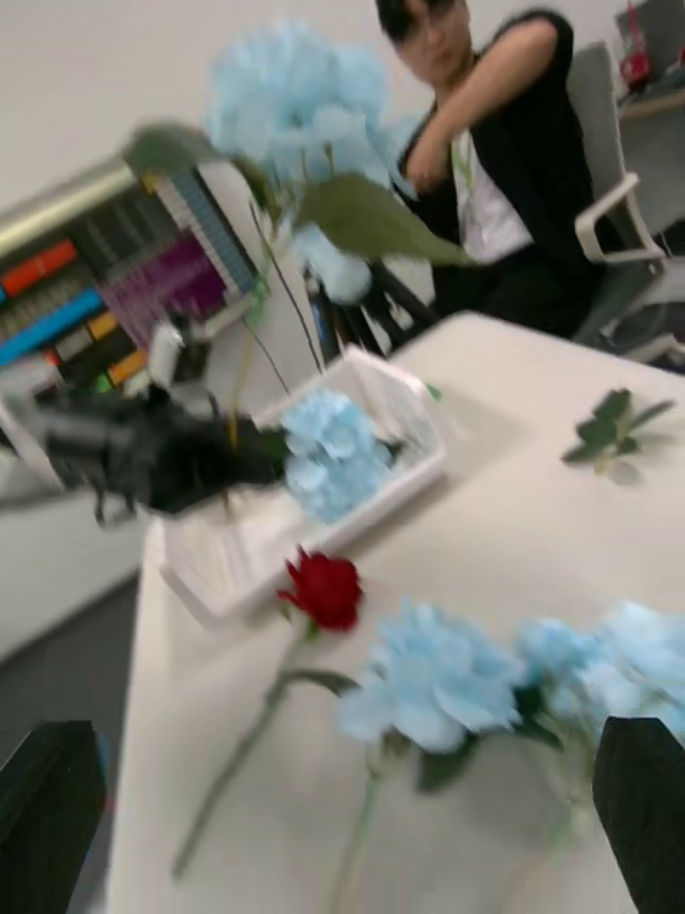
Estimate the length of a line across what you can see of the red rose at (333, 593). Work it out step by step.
Real size ≈ 7.0 cm
Edges: (292, 582), (358, 601)
Size in pixels = sqrt((358 - 292)^2 + (601 - 582)^2) = 69 px
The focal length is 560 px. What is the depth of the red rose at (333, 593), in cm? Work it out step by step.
Distance = focal length * real size / size in pixels = 560 * 7.0 / 69 = 56.8 cm
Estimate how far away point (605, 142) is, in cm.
132.1
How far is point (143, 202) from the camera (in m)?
1.861
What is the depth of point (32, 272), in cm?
180.3
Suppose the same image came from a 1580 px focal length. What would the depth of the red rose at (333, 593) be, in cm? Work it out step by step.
Distance = focal length * real size / size in pixels = 1580 * 7.0 / 69 = 160.3 cm
